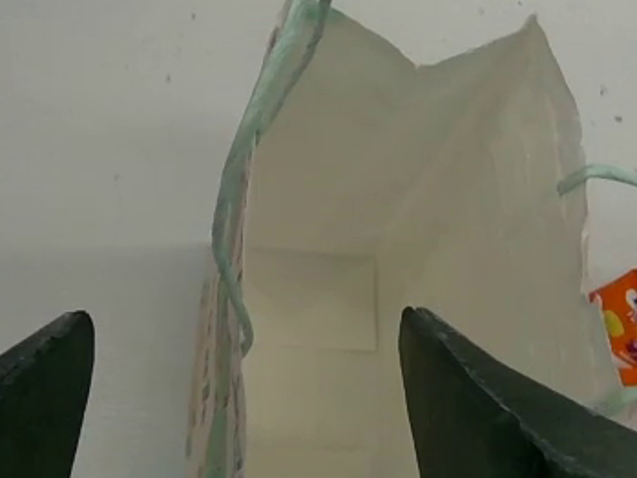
[request] distance from camera to point (172, 50)? [centimetres] No need to be exact. Digits only.
[reply] 54
[request] the camera and point (46, 334) less than 8cm apart?
[reply] no
[request] What's the camera's distance to point (126, 385)? [centimetres] No need to be exact. Digits only.
[reply] 45
